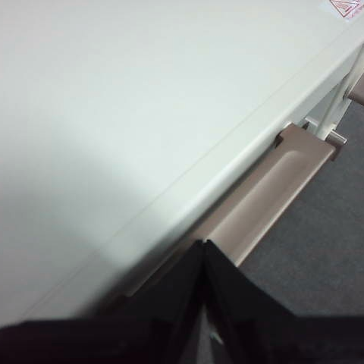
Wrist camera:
sideways + vertical offset from gripper axis to the handle at (265,197)
[inches] No need to be exact. Reply in plain English. Answer: The offset is 1 in right and 0 in up.
After going 0.8 in forward, am I still short of the handle at (265,197)? Answer: Yes.
